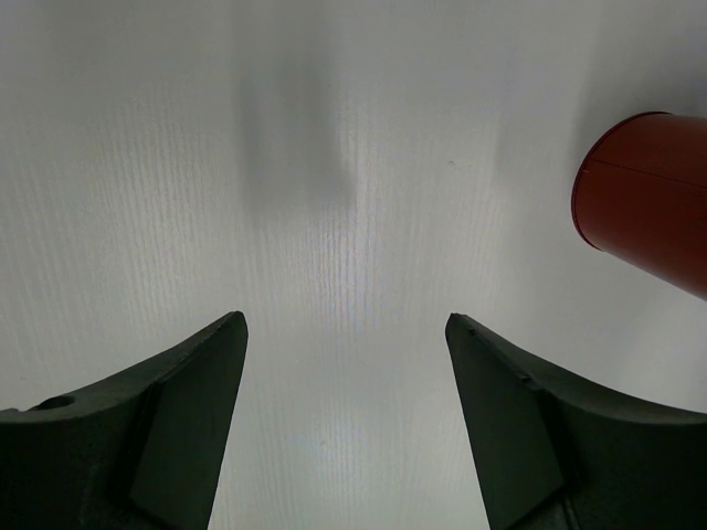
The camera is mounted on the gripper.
Check whether the distance from the camera to the lunch box at [646, 192] exceeds 20 inches. True or false?

False.

Please report the distance between the lens and the spot at [432, 298]. I need it in inches. Just the number.

10.4

Less than 20 inches between the lens and the spot at [377, 244]? True or false?

True.

